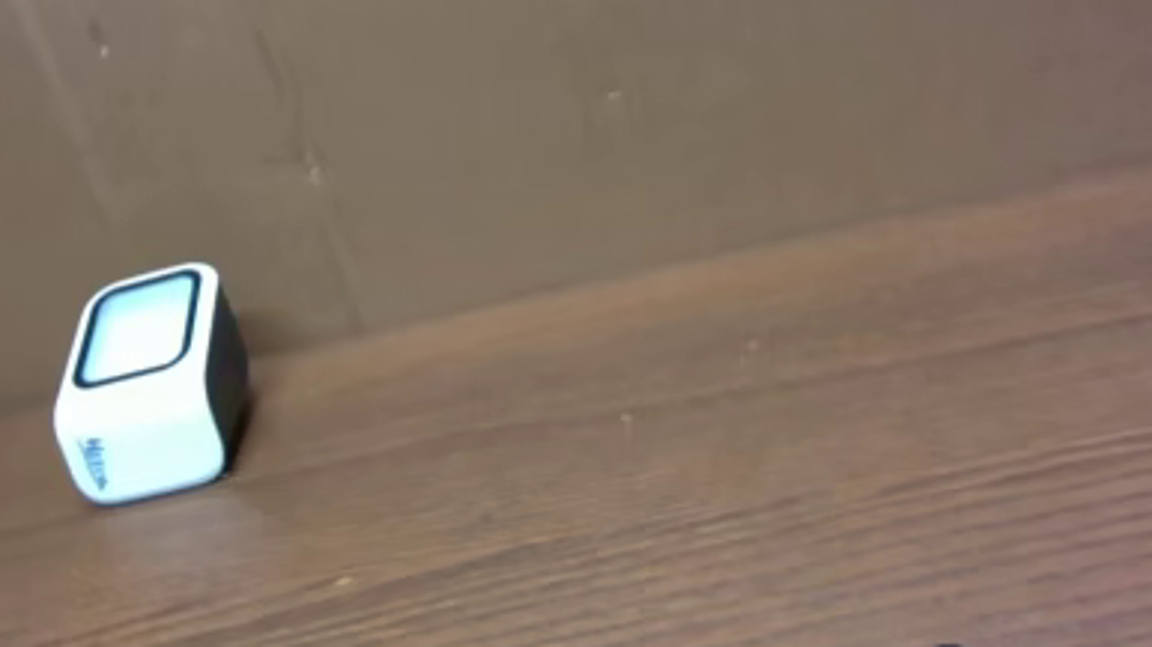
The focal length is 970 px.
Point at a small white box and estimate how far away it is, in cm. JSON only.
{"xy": [150, 401], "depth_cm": 52.2}
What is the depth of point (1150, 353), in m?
0.41
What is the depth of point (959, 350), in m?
0.45
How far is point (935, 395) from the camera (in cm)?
42.9
